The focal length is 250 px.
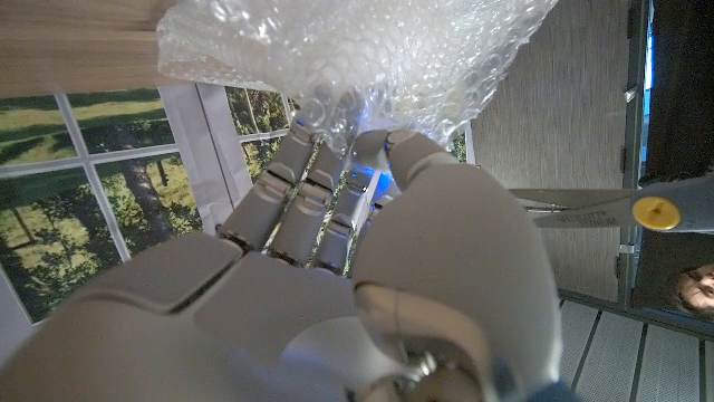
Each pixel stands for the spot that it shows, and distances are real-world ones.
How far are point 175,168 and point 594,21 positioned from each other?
1.912 m

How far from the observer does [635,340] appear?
1.472 metres

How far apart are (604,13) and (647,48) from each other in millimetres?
252

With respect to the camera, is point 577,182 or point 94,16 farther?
point 577,182

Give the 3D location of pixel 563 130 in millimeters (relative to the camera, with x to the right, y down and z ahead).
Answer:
(1238, -448, 1518)

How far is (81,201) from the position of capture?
372mm

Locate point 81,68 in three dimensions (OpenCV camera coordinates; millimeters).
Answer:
(-342, -159, 304)

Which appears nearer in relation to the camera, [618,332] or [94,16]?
[94,16]

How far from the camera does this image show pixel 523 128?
167.0 centimetres

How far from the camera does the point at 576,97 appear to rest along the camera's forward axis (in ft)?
4.674

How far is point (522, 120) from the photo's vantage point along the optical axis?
65.22 inches

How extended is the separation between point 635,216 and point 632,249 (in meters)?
2.013

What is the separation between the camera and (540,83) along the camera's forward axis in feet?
4.988

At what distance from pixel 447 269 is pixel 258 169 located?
52.2cm

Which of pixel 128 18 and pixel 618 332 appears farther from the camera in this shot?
pixel 618 332

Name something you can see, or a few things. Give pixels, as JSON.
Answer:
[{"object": "bunched bubble wrap", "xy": [357, 50]}]

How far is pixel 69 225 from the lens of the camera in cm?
36.6

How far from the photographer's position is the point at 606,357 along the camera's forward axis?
4.709 feet
